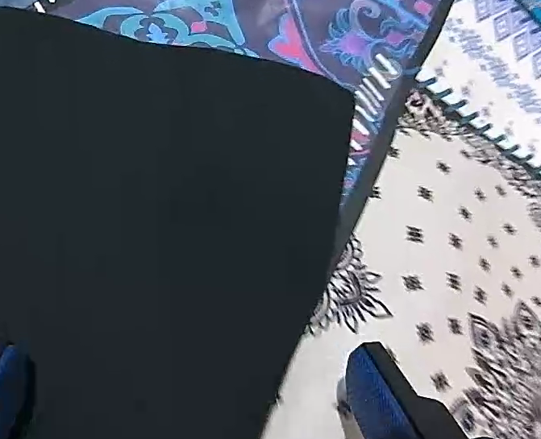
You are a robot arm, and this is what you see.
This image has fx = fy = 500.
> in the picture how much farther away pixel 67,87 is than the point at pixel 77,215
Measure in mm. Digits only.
29
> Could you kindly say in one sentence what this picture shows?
It shows a close view of a plain black item lying on colourful patterned fabric, with gripper tips at the bottom edge.
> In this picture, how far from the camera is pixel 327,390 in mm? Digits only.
134
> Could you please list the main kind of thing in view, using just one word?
Fabric
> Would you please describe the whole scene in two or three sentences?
A plain black item with a rounded corner fills much of the left side, lying over patterned fabric. Along the top is a dark purple-blue area with teal and pink swirling designs, and on the right is a cream area with black floral and small dotted motifs. Blue and black gripper tips show at the bottom.
